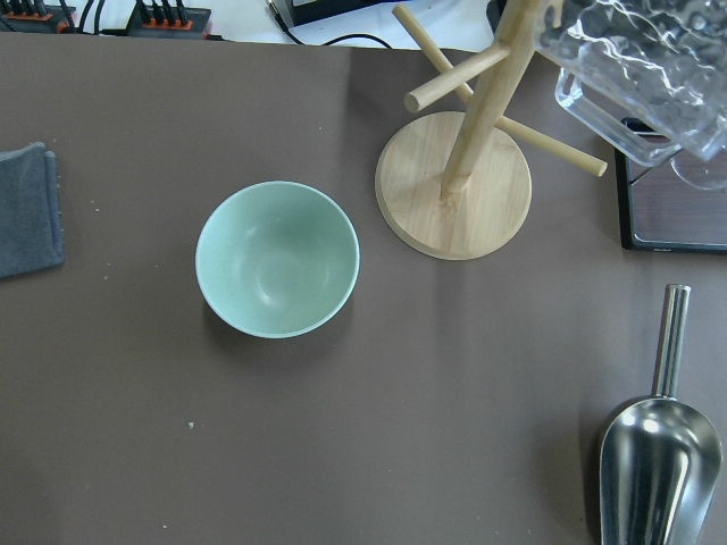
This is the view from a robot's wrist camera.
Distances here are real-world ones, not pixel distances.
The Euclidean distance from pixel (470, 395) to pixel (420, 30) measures 30.1 cm.
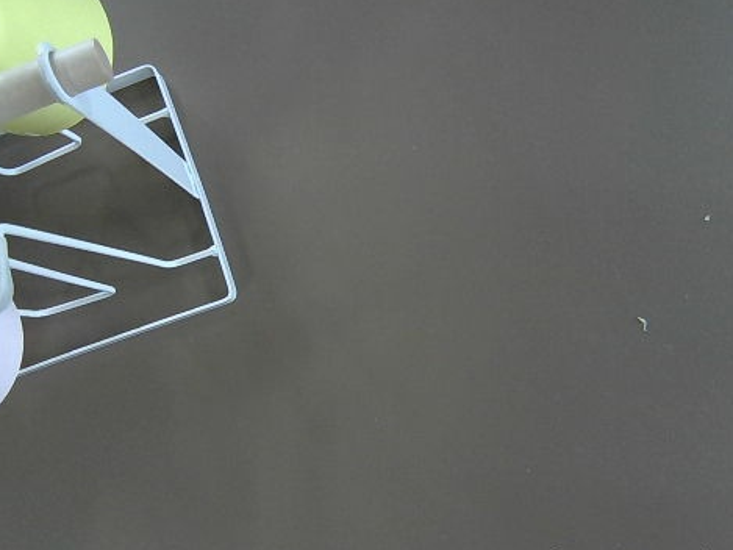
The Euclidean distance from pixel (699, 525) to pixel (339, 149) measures 26.4 cm.
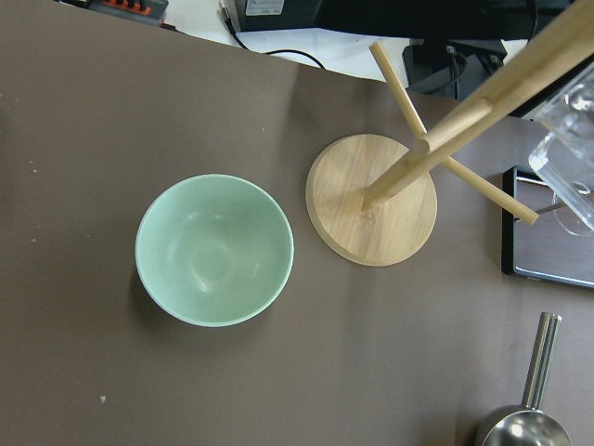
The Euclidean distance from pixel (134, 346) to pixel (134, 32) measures 32.9 cm.
